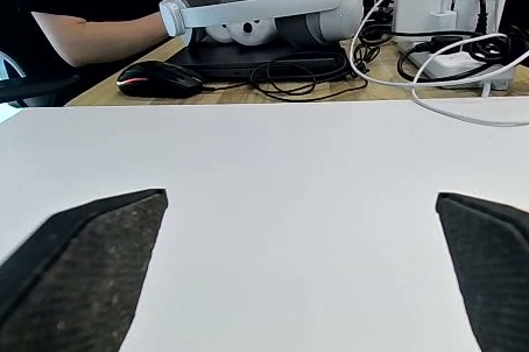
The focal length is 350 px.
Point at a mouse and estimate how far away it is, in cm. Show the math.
Pixel: (147, 79)
Edge pixels: (118, 78), (203, 81)
Size in the image = √((203 − 118)² + (81 − 78)²) = 85 px
True size ≈ 11.7 cm
Depth = focal length × true size ÷ size in the image = 350 × 11.7 ÷ 85 = 48.2 cm
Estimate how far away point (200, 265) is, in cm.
20.8
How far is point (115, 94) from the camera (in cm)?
49.9
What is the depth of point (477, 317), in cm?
8.0
